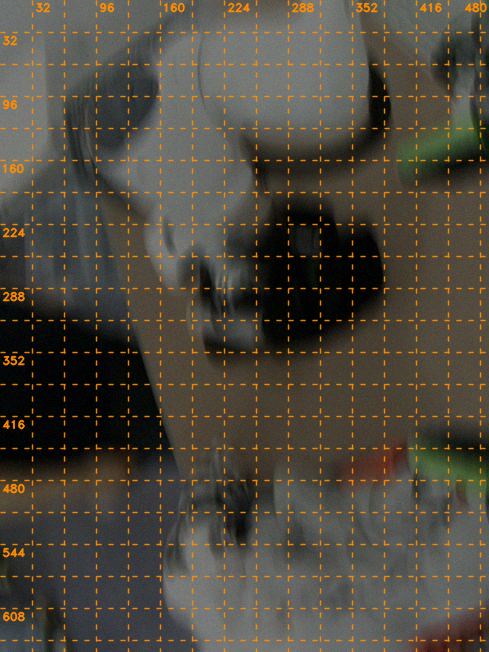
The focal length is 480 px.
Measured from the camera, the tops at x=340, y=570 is 13.7 in away.
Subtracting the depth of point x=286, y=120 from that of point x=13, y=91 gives 33.0 in.
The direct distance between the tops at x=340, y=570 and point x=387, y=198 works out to 18.0 in.
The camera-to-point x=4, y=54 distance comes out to 62.6 in.
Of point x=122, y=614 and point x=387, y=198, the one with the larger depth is point x=122, y=614.
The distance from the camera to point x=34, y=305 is 31.2 in.
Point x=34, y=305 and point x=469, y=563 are 30.1 in apart.
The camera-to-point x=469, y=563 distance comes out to 12.9 in.
